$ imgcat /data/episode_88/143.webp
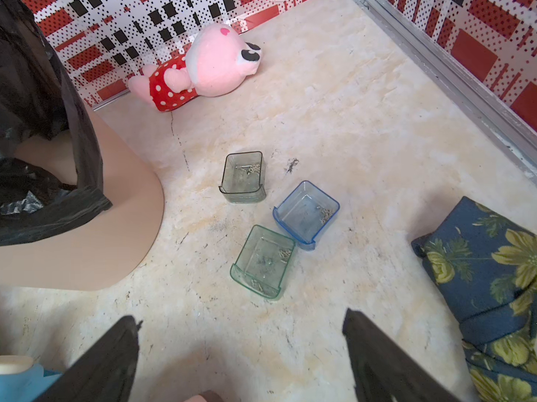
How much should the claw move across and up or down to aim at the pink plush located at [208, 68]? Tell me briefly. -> Translate 1.9 inches to the left and 3.1 inches up.
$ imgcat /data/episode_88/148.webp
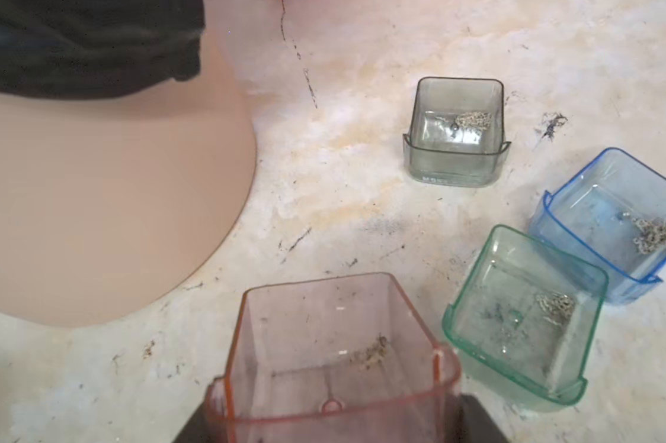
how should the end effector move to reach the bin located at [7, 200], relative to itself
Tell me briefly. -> Move 4.7 inches to the left, 1.0 inches up and 2.6 inches forward.
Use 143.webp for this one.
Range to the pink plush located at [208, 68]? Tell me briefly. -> About 14.1 inches from the camera.
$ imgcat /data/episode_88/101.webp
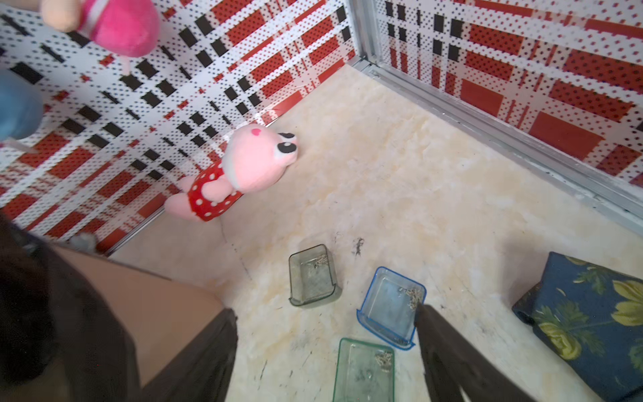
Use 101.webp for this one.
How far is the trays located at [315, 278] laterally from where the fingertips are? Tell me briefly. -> 0.5 inches to the left to line up with the trays located at [315, 278].
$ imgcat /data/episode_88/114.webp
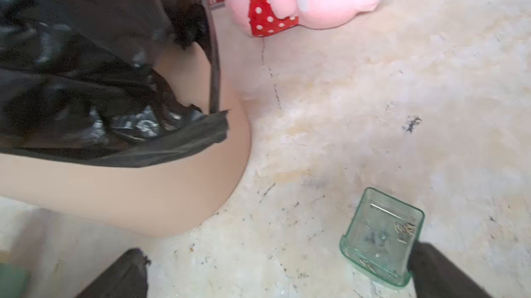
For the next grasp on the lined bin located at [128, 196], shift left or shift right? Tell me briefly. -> My answer: left.
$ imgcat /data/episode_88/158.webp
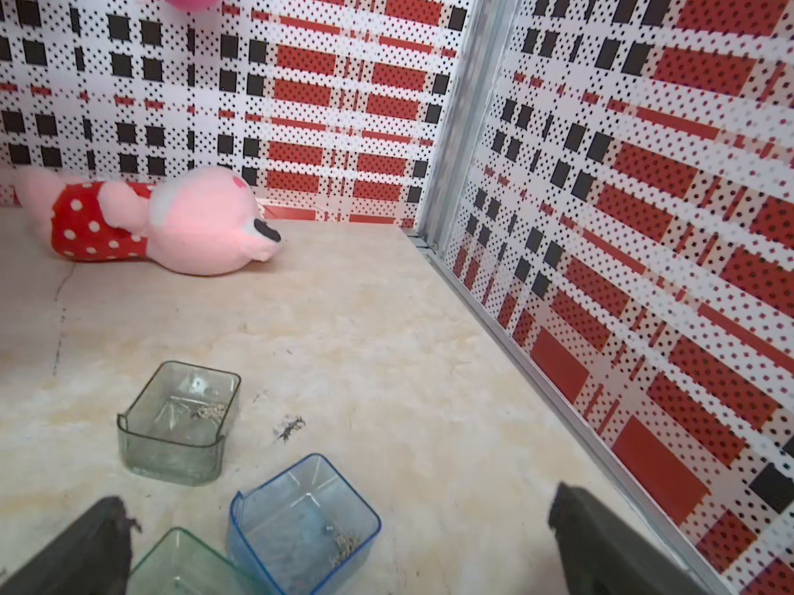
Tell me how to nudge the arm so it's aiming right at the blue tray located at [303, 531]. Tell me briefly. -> I'd say 0.7 inches to the left and 4.8 inches down.
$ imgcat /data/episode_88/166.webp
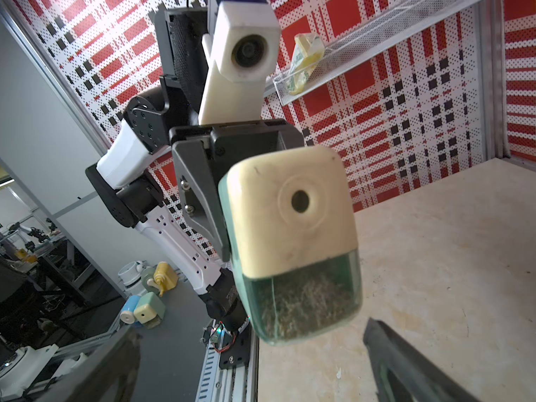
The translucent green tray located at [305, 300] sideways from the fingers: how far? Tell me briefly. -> Roughly 0.9 inches to the right.
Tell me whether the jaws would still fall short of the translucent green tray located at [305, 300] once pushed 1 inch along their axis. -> no
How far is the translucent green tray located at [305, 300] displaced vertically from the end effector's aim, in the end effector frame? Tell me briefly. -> Just 0.4 inches up.
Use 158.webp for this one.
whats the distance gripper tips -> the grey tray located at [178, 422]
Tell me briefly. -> approx 8.0 inches
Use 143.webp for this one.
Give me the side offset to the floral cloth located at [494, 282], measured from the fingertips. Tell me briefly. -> About 7.5 inches to the right.
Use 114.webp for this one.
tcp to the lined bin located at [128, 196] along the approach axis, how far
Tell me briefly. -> Roughly 4.6 inches.
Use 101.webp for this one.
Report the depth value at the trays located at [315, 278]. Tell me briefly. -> The trays located at [315, 278] sits about 11.0 inches away.
